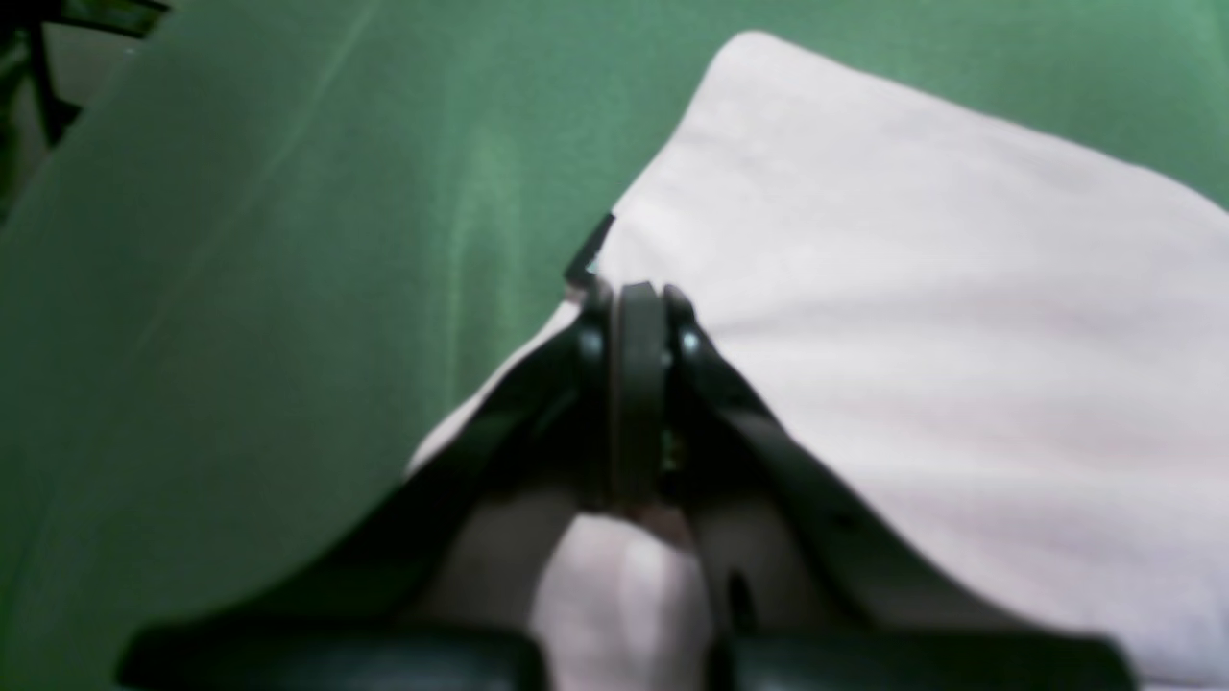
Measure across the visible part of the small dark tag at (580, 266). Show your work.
Physical span ~ 1.6 cm
Endpoints: (573, 289), (595, 226)
Span in pixels = sqrt((595 - 573)**2 + (289 - 226)**2) = 67 px
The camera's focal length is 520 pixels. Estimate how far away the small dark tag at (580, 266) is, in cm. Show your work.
Depth = focal length * physical span / span in pixels = 520 * 1.6 / 67 = 12.4 cm
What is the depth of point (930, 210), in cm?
10.9
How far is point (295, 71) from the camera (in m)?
0.16
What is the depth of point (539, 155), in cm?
13.1
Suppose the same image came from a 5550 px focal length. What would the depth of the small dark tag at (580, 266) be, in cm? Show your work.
Depth = focal length * physical span / span in pixels = 5550 * 1.6 / 67 = 132.5 cm
